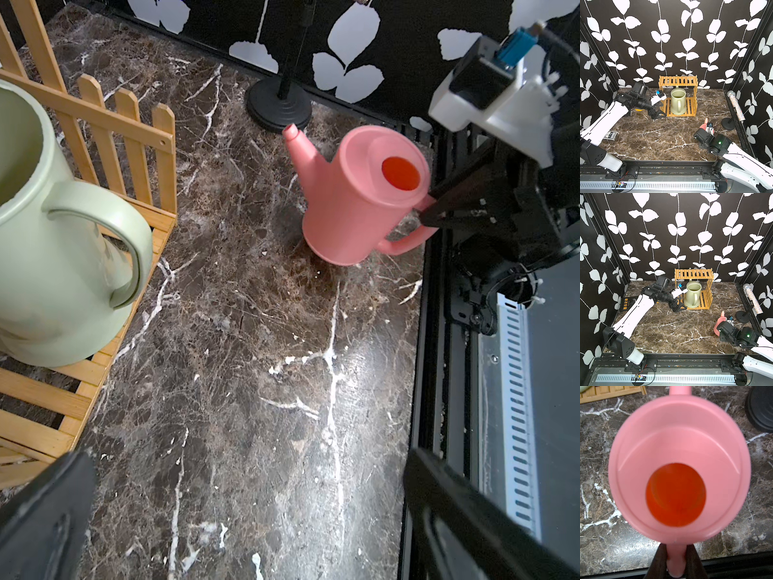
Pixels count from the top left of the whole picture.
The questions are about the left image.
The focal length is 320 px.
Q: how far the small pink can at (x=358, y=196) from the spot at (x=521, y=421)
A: Around 35.8 centimeters, point to point.
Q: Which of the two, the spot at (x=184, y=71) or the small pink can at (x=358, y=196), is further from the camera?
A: The spot at (x=184, y=71) is further.
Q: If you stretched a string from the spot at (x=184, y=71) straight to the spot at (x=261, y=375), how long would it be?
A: Just about 49.0 centimeters.
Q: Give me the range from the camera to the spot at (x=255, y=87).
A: Somewhere near 53.2 centimeters.
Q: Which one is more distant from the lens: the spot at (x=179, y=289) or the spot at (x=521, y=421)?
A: Looks like the spot at (x=521, y=421).
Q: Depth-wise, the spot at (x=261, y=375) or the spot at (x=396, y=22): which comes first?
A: Looks like the spot at (x=261, y=375).
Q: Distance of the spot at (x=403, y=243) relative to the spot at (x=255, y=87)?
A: ~35.3 centimeters
